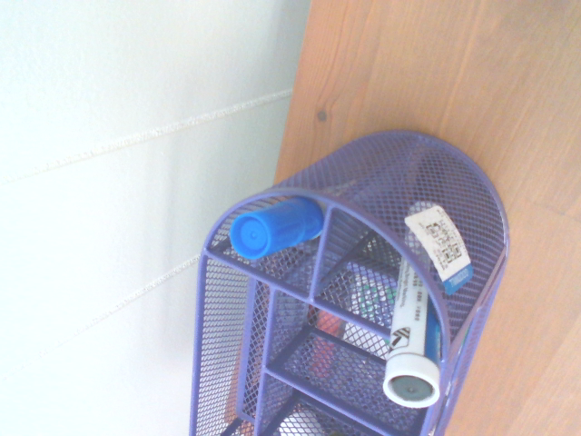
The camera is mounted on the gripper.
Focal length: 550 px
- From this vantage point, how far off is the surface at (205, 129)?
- Roughly 31.1 cm.
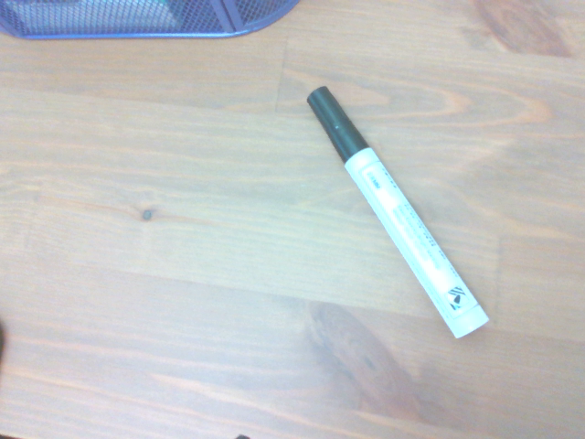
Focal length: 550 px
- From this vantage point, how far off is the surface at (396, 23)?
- Roughly 29.5 cm.
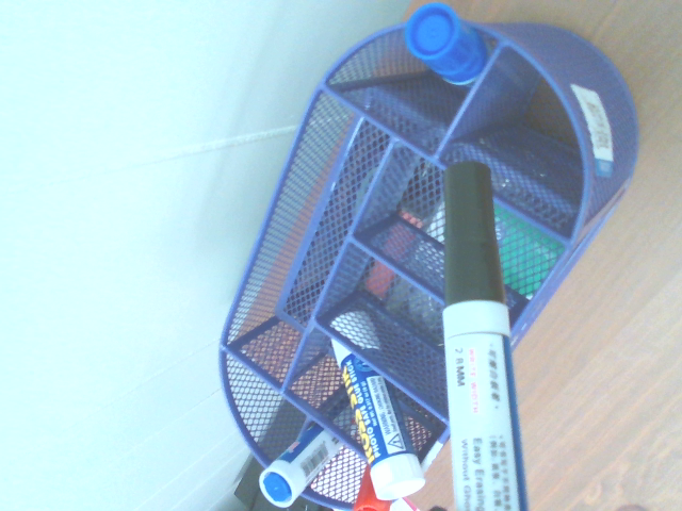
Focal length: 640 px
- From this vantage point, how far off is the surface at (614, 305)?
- Roughly 31.2 cm.
